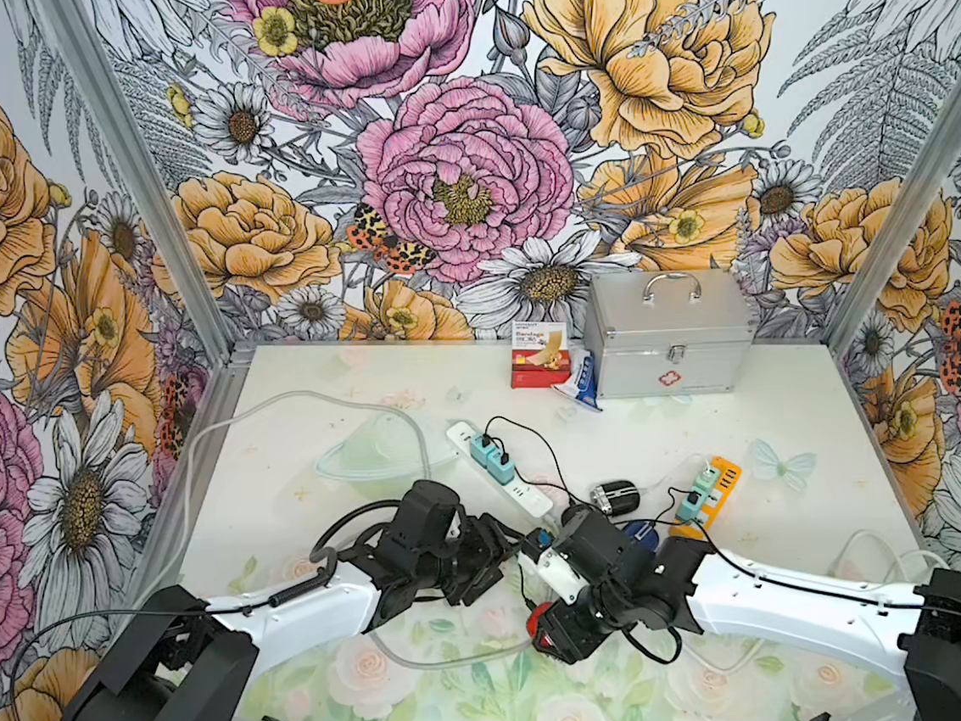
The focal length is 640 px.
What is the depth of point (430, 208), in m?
1.05
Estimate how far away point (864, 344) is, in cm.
118.8
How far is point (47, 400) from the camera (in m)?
0.80
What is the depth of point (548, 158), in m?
0.99
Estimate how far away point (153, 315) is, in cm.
104.4
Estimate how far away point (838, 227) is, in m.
1.08
